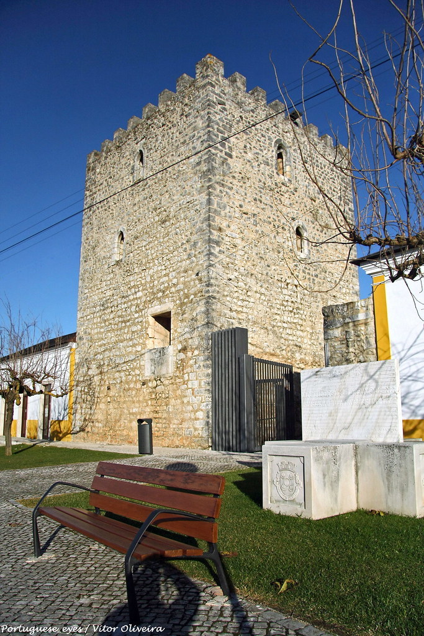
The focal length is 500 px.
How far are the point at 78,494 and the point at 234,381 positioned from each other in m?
5.45

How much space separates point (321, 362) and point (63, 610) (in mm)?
13145

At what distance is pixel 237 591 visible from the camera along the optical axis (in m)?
3.06

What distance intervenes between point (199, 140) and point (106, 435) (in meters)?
8.92

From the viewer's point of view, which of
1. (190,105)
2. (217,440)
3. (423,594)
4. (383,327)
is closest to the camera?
(423,594)

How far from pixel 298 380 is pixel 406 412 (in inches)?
130

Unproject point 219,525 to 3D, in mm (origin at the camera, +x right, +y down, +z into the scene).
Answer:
(69, 1929, 4602)

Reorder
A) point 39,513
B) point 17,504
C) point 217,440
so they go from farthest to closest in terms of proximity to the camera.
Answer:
point 217,440 → point 17,504 → point 39,513

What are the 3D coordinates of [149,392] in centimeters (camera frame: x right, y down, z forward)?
(-169, 202, 1338)

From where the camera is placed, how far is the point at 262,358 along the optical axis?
13000 millimetres

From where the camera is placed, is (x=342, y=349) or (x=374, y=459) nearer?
(x=374, y=459)

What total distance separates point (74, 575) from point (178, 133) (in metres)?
12.5

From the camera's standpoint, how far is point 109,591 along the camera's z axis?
10.2ft

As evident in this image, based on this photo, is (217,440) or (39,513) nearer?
(39,513)

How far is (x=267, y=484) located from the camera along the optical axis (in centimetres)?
503

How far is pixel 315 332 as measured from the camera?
49.9 ft

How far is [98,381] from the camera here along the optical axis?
1553 cm

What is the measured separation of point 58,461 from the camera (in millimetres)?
10023

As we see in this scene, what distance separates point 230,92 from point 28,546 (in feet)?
41.4

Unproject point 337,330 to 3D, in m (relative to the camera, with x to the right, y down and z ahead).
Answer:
(2.46, 0.25, 9.73)

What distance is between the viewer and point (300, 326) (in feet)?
48.1

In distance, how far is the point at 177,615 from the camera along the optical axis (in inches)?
108

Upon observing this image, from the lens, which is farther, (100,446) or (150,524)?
(100,446)
